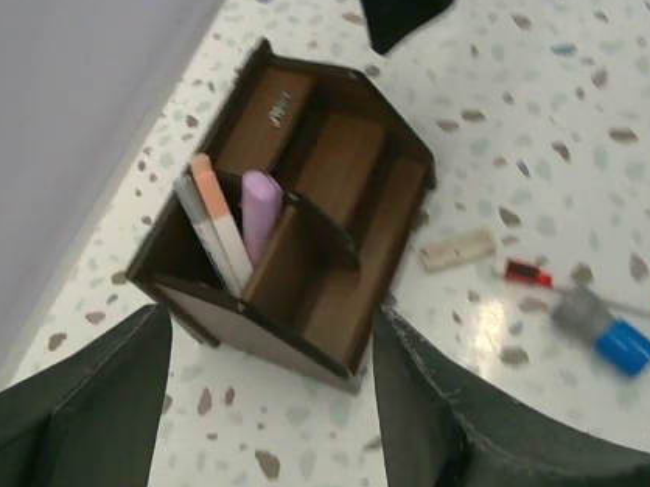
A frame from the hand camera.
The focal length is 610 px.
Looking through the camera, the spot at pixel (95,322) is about 52.9 cm away.
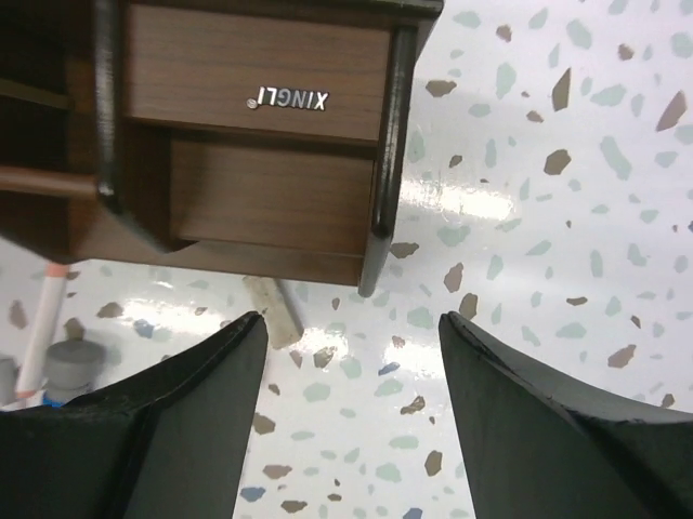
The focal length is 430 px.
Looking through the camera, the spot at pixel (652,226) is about 28.6 cm away.
